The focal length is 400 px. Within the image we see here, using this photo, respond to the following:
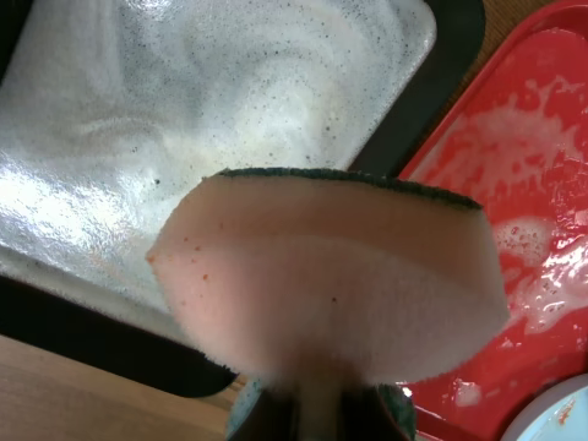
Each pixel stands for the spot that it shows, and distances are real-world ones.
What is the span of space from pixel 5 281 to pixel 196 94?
6.22 inches

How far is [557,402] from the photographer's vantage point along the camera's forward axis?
318mm

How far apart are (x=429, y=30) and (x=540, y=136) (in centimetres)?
10.1

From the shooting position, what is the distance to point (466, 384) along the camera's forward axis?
32.1 cm

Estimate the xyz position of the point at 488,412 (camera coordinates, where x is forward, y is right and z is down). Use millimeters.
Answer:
(338, 172, 170)

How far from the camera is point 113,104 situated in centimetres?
21.1

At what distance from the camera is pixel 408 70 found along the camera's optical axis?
212 millimetres

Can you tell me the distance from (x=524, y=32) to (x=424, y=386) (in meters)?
0.263

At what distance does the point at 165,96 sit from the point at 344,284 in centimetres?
17.5

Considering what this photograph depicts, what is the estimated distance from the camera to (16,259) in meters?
0.240

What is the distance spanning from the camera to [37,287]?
0.247 m

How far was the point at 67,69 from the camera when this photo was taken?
202mm

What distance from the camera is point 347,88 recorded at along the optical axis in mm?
214

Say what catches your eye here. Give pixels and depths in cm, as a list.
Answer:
- black-rimmed metal tray (88, 184): 22.6 cm
- sponge (333, 270): 7.2 cm

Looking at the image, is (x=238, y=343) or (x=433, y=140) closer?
(x=238, y=343)

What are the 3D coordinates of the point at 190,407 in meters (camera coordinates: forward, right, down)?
(0.306, -0.078, 0.142)

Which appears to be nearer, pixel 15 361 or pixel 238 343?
pixel 238 343

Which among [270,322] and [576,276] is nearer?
[270,322]
